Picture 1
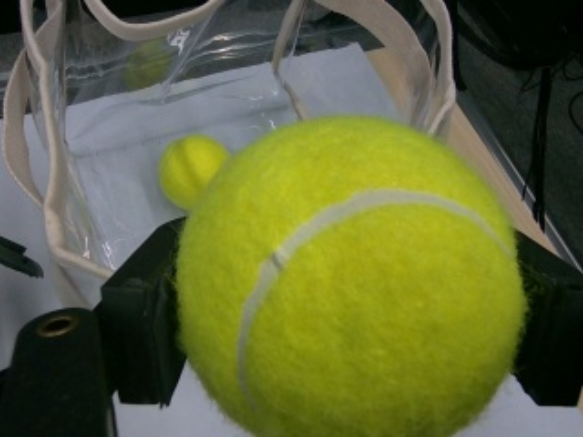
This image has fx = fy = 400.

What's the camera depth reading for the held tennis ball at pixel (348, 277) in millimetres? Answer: 56
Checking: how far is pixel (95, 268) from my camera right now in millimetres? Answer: 138
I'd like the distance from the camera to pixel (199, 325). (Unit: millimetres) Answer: 65
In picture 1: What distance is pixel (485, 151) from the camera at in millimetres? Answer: 481
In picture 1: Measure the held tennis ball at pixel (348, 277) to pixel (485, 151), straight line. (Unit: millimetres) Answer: 492
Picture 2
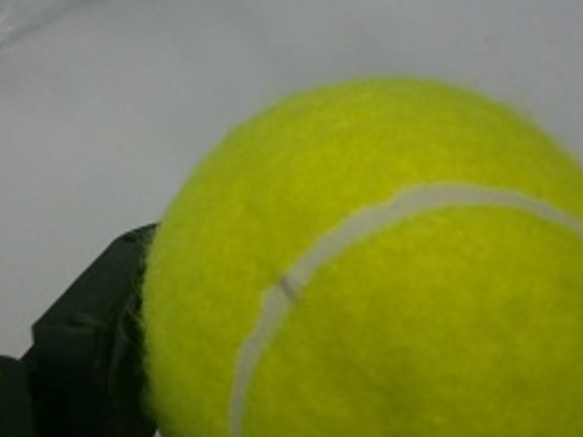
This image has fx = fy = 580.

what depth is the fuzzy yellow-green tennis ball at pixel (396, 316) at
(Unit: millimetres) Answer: 54
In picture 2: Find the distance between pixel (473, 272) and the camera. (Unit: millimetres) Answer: 55
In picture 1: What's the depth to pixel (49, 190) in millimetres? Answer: 147
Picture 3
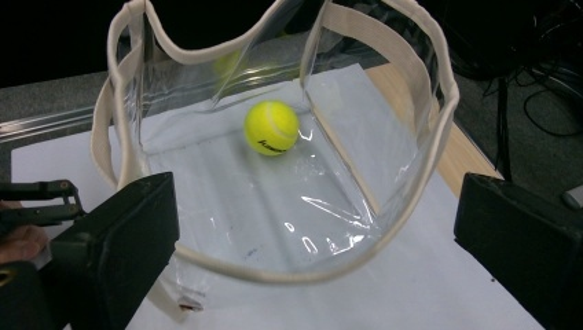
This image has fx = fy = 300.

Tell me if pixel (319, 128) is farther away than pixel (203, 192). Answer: Yes
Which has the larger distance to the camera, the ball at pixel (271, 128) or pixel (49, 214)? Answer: ball at pixel (271, 128)
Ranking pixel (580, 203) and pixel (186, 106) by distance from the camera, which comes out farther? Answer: pixel (580, 203)
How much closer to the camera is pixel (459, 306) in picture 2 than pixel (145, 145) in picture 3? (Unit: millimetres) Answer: 328
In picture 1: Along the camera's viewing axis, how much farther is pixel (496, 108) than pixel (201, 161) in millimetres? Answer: 1037
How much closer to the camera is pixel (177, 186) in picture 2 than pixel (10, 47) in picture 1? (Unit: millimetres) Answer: 984
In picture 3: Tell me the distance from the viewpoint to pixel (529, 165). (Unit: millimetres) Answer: 1214
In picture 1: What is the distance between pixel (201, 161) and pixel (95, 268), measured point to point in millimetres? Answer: 206
